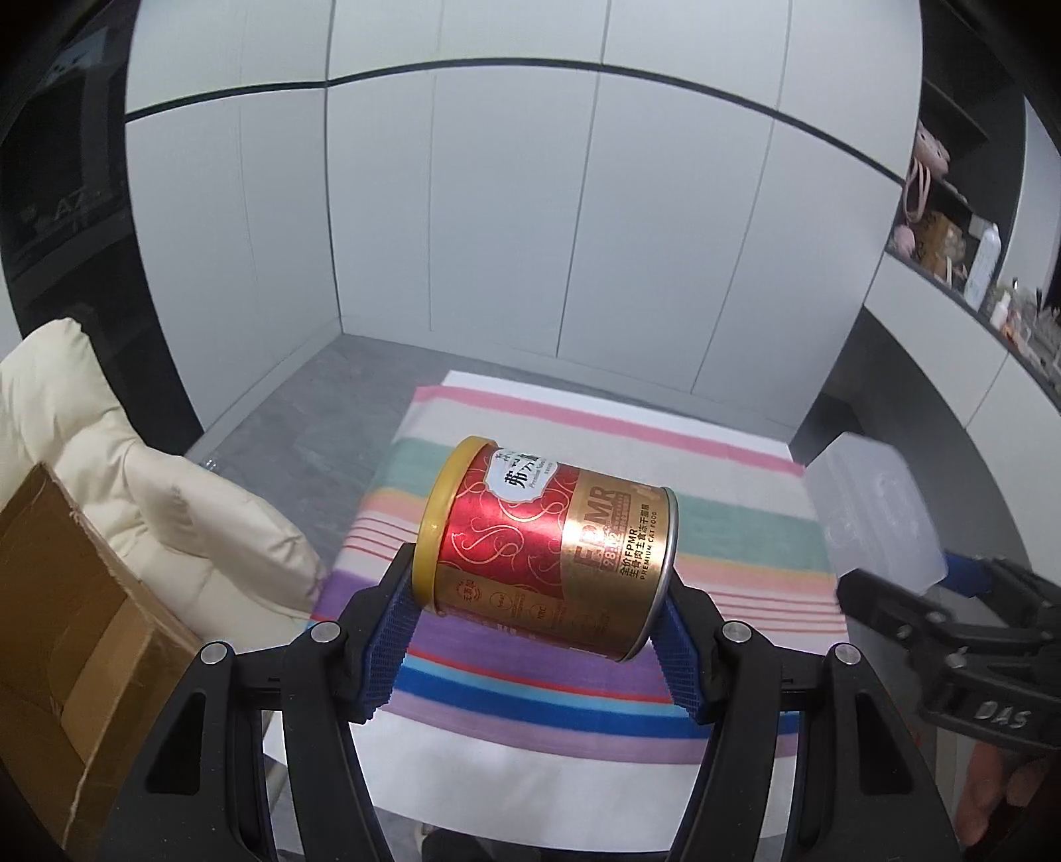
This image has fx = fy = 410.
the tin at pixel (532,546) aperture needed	2.4 inches
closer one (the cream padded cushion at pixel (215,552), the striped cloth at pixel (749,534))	the cream padded cushion
